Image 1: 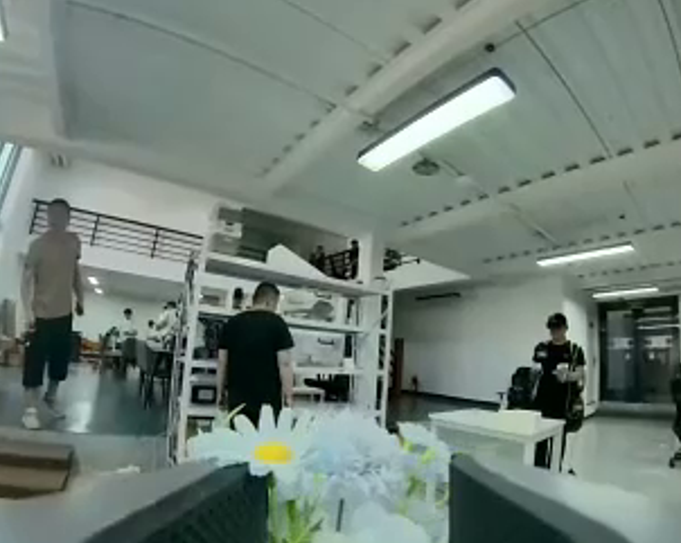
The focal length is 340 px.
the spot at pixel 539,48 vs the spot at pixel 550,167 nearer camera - the spot at pixel 539,48
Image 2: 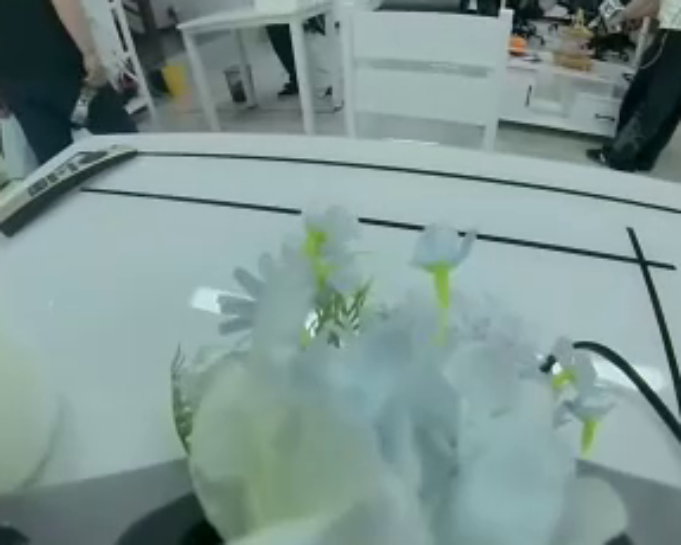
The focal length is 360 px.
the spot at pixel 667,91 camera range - 1.11 meters
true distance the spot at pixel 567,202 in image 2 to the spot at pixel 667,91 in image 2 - 1.73 meters
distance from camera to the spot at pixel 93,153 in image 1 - 2.64 meters
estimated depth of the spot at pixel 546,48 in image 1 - 1.60 meters
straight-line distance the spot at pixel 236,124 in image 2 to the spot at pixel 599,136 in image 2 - 2.47 meters
